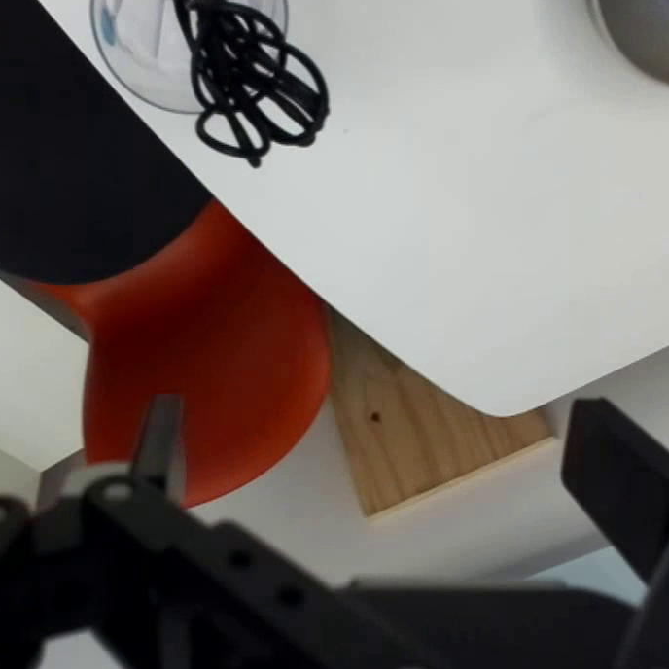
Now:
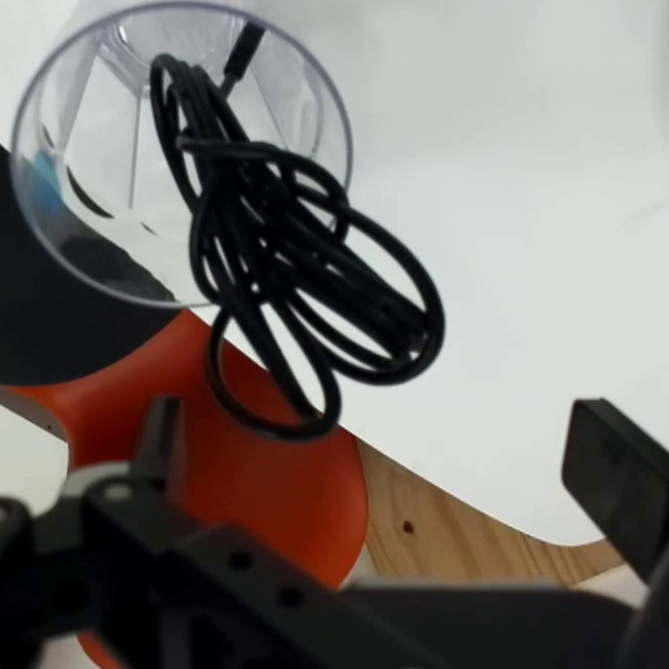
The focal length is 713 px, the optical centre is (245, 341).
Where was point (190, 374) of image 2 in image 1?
[195, 278]
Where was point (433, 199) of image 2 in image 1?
[378, 93]
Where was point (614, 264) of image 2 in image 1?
[519, 155]
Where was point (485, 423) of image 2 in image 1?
[425, 293]
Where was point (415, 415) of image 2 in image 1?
[369, 282]
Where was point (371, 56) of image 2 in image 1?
out of view
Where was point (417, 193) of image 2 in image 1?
[366, 87]
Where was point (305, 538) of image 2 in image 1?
[281, 390]
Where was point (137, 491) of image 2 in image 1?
on the gripper
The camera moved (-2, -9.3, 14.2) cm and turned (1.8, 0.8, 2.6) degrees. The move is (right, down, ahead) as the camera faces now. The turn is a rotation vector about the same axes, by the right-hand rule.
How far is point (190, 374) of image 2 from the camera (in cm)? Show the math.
Same point in image 1: (195, 278)
Lens distortion: small
Corrected for the turn = (195, 278) rotated by (-1.8, -0.8, -2.6) degrees = (183, 303)
Disparity in y = 303 − 374 = -71 px
Pixels from centre = 303 − 341 = -38 px
Depth = (focal length × move down − pixels from centre × move ahead) ÷ disparity = (713 × (-9.3) − (-38) × 14.2) ÷ (-71) = (-6630.9 − (-539.6)) ÷ (-71) = -6091.3 ÷ (-71) = 85.8 cm
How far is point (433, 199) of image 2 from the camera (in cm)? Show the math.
Same point in image 1: (378, 93)
Lens distortion: small
Corrected for the turn = (378, 93) rotated by (-1.8, -0.8, -2.6) degrees = (356, 113)
Disparity in y = 113 − 199 = -86 px
Pixels from centre = 113 − 341 = -228 px
Depth = (focal length × move down − pixels from centre × move ahead) ÷ disparity = (713 × (-9.3) − (-228) × 14.2) ÷ (-86) = (-6630.9 − (-3237.6)) ÷ (-86) = -3393.3 ÷ (-86) = 39.5 cm
